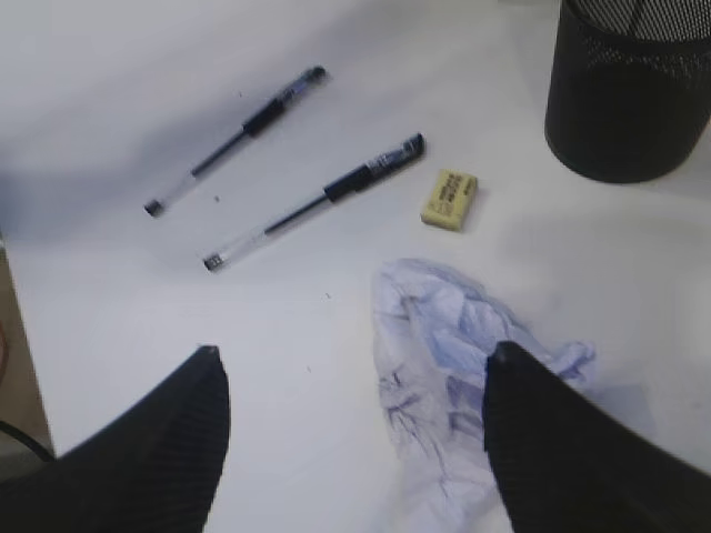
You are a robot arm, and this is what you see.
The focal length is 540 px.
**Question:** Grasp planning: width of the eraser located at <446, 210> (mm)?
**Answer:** ~22 mm

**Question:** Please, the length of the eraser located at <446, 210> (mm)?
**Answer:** ~34 mm

